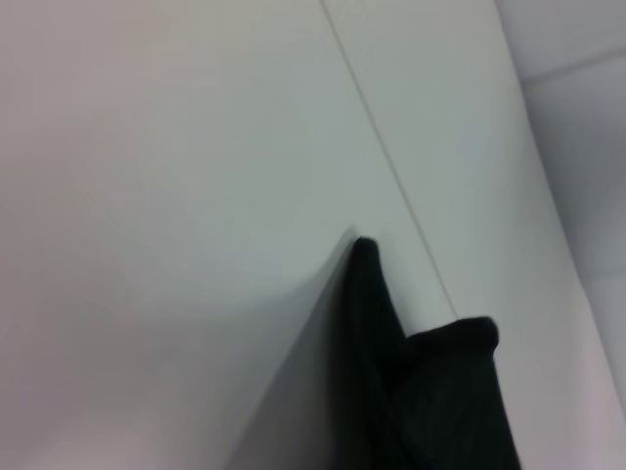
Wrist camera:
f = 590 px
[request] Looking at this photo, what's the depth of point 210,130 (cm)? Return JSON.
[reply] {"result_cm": 23.6}
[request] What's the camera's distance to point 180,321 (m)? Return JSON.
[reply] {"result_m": 0.200}
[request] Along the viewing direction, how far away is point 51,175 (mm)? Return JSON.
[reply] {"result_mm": 169}
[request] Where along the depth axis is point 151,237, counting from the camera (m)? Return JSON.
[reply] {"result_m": 0.196}
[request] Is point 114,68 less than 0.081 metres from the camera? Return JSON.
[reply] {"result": false}
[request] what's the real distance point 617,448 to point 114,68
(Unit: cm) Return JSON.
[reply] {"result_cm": 106.2}
